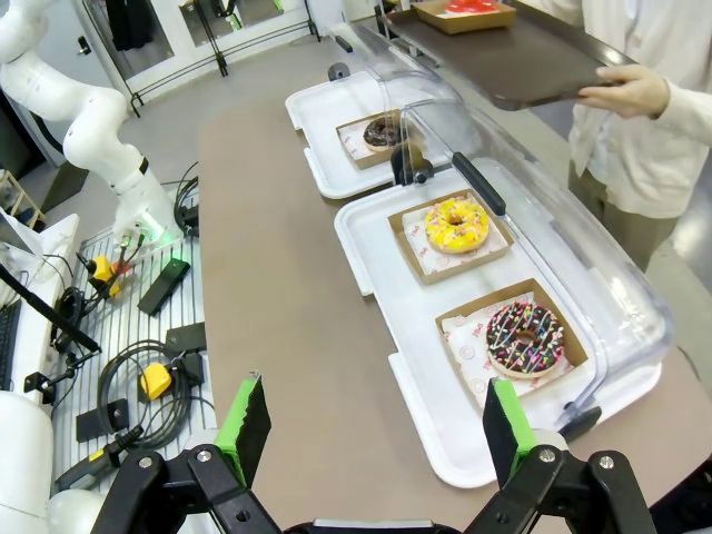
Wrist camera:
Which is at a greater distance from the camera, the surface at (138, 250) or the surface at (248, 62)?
The surface at (248, 62).

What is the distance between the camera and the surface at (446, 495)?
Approx. 38.4 cm.

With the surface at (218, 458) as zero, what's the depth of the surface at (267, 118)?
Approx. 85.0 cm.

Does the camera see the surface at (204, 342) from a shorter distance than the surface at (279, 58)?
Yes.

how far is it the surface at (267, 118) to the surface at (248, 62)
Approx. 360.4 cm.

